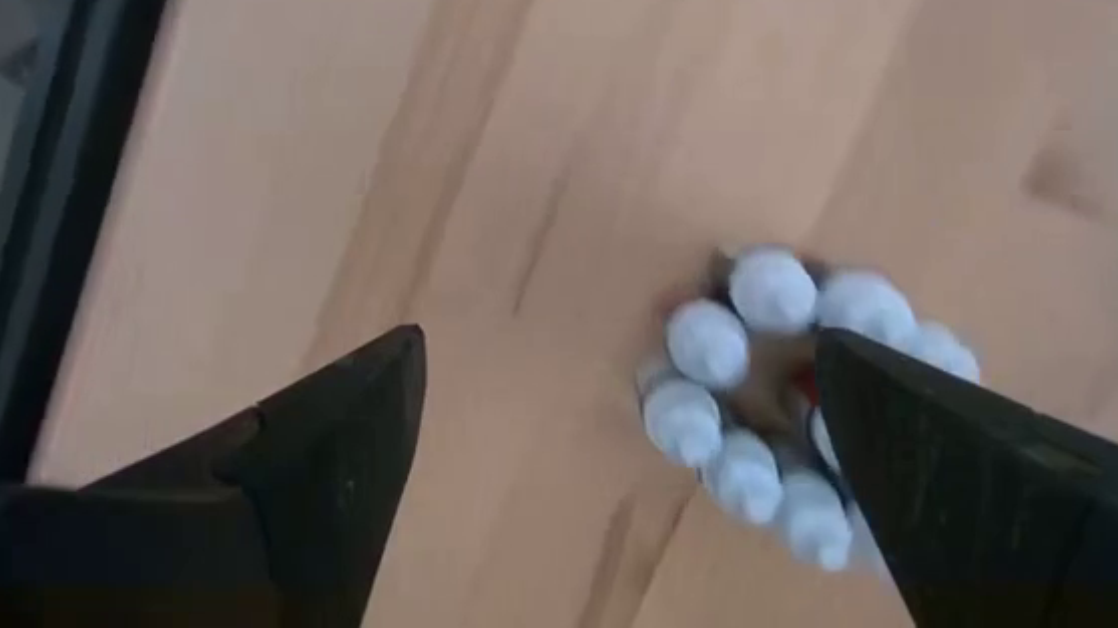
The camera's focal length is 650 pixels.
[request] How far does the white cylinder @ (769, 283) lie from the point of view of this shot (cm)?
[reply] 14.8 centimeters
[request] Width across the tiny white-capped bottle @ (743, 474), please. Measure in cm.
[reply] 1.8 centimeters
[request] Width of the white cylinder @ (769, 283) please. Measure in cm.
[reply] 1.9 centimeters
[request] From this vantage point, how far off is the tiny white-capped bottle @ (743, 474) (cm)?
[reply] 15.5 centimeters
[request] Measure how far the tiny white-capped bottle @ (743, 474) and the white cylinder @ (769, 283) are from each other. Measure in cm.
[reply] 4.6 centimeters
